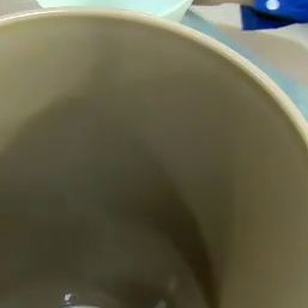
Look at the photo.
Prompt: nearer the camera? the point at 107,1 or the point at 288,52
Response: the point at 107,1

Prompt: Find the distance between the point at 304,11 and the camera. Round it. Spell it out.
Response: twenty inches

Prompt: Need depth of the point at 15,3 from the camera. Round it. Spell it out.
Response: twenty-three inches

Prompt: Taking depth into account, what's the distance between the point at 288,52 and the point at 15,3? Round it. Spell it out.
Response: seventeen inches

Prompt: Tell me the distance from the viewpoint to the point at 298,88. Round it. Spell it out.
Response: twenty-four inches

